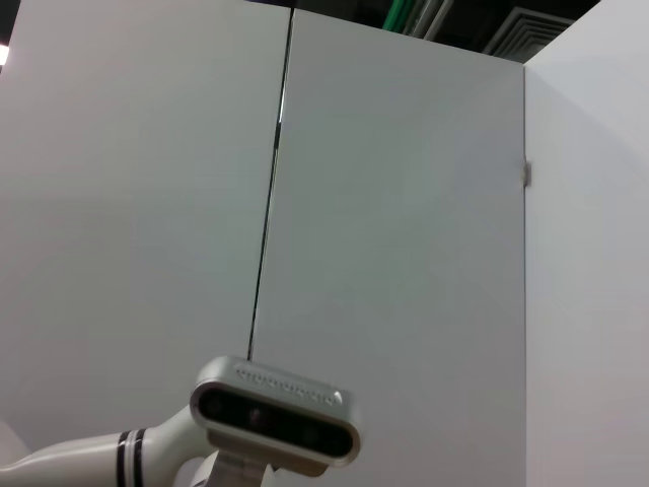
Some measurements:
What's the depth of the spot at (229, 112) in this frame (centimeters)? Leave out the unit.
89.8
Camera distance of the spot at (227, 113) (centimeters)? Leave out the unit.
89.7
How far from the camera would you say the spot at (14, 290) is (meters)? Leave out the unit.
0.787
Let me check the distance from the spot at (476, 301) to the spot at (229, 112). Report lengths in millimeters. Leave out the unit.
451
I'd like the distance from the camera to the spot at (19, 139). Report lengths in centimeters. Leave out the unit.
83.8
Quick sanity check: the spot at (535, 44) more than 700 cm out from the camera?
no
